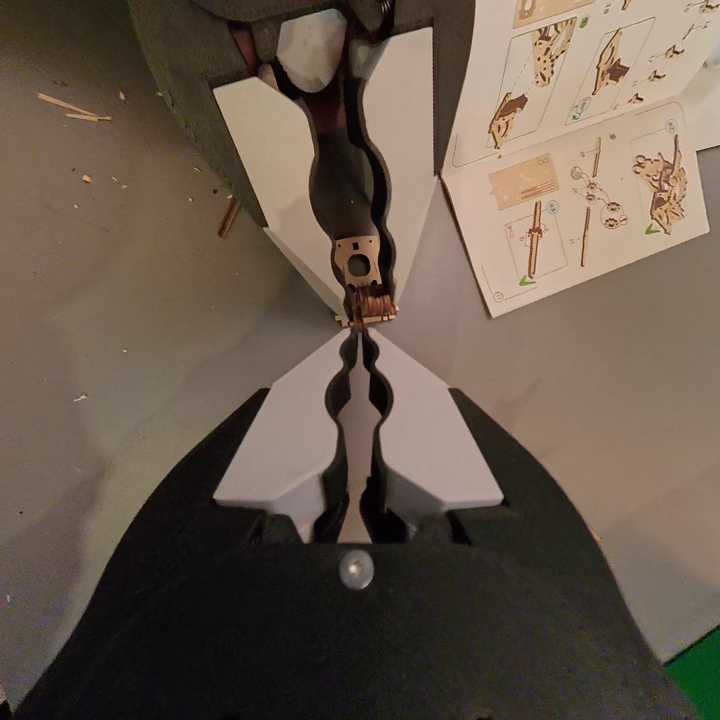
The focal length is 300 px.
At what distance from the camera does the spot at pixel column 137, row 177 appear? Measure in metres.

0.158 metres

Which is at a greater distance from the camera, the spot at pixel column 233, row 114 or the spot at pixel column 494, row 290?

The spot at pixel column 494, row 290

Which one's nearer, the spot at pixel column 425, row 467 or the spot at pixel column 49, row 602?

The spot at pixel column 425, row 467

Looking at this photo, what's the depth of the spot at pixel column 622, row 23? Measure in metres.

0.145 metres

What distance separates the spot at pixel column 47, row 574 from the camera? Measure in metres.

0.155 metres

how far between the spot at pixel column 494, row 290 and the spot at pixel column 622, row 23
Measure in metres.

0.132 metres

